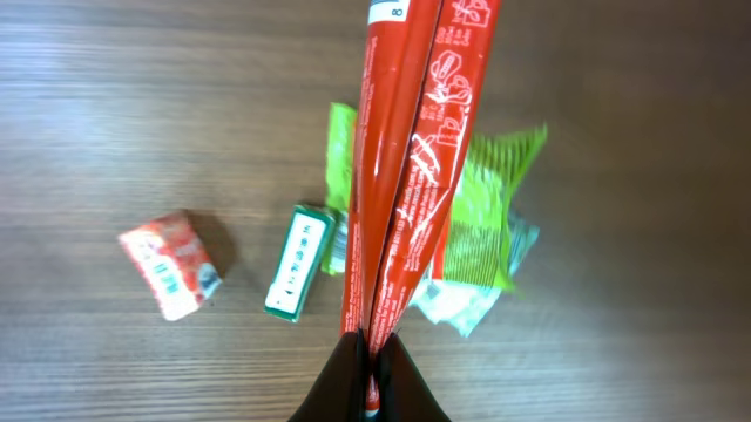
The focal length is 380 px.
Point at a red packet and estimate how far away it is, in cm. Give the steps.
Pixel: (162, 245)
Endpoints: (149, 223), (198, 307)
Size in the image = sqrt((198 - 149)^2 + (307 - 223)^2) = 97 px
Actual size ≈ 7.1 cm
Depth = focal length * actual size / size in the image = 380 * 7.1 / 97 = 27.8 cm
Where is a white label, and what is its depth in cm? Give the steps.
Pixel: (309, 227)
Endpoints: (280, 309), (311, 217)
Size in the image = sqrt((311 - 280)^2 + (309 - 217)^2) = 97 px
Actual size ≈ 8.2 cm
Depth = focal length * actual size / size in the image = 380 * 8.2 / 97 = 32.1 cm
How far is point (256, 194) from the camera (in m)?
0.320
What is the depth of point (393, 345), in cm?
8.2
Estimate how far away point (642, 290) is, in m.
0.380
